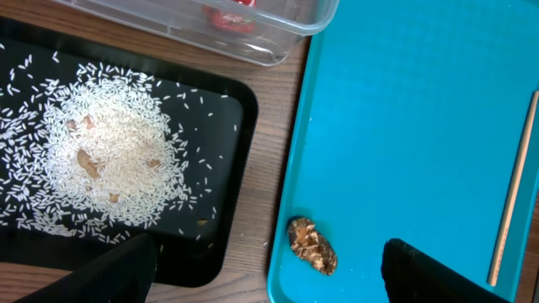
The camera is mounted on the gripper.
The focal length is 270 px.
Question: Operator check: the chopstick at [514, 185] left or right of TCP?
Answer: Right.

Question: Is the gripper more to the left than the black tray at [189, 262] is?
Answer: No.

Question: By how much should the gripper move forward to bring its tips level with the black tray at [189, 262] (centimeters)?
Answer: 12.4cm.

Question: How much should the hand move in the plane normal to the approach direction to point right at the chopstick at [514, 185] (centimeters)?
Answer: 29.6cm right, 10.9cm down.

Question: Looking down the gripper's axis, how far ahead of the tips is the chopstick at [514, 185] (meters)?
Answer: 0.208m.

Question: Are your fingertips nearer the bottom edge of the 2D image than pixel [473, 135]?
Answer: Yes.

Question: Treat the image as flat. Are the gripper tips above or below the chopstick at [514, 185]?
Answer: Below.

